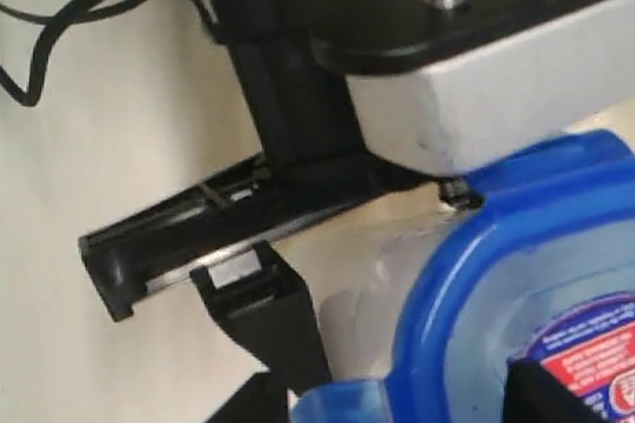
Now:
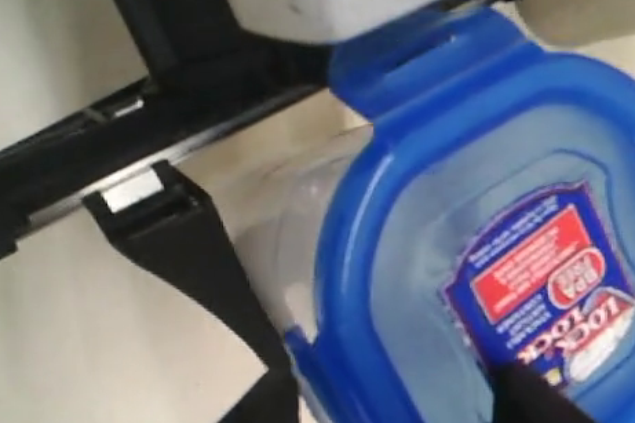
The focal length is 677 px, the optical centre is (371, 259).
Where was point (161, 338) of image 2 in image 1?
hidden
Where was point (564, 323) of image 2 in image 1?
out of view
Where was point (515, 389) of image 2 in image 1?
on the gripper
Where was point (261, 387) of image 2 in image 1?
on the gripper
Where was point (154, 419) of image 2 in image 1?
out of view
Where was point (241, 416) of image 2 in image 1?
on the gripper
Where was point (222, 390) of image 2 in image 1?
out of view
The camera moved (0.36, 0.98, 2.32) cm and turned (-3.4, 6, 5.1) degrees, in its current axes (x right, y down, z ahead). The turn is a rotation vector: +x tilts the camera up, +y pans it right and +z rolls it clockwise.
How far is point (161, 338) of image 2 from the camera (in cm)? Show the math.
Same point in image 1: hidden, so can't triangulate
Estimated depth ≈ 25.6 cm
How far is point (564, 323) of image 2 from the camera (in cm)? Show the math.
Same point in image 1: out of view, so can't triangulate
Estimated depth ≈ 12.1 cm
